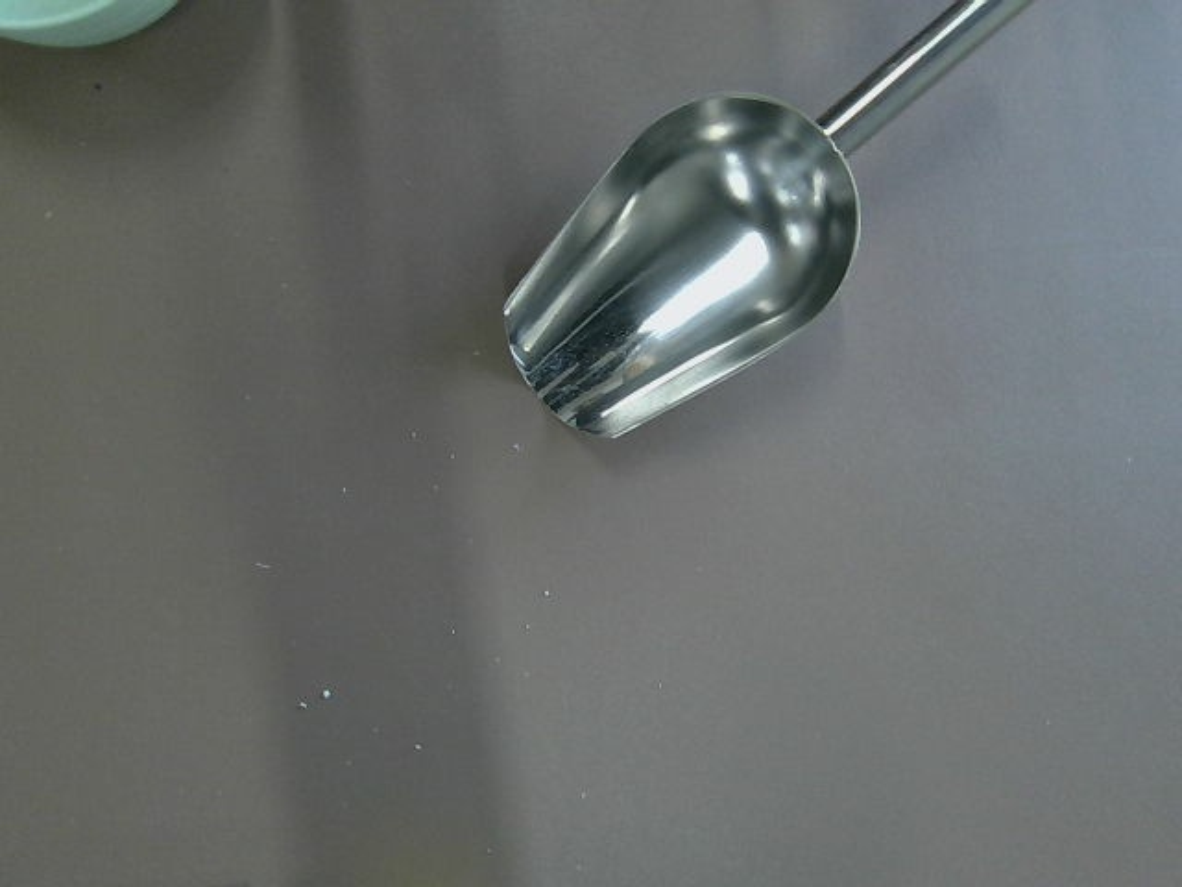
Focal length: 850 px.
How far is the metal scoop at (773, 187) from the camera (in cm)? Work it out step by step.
Actual size ~ 8.5 cm
Edge pixels: (689, 103), (848, 263)
Size in the image = sqrt((848 - 689)**2 + (263 - 103)**2) = 226 px
Distance = focal length * actual size / size in the image = 850 * 8.5 / 226 = 32.0 cm
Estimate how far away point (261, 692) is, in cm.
36.2
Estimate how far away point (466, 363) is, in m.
0.36
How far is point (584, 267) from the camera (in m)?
0.34
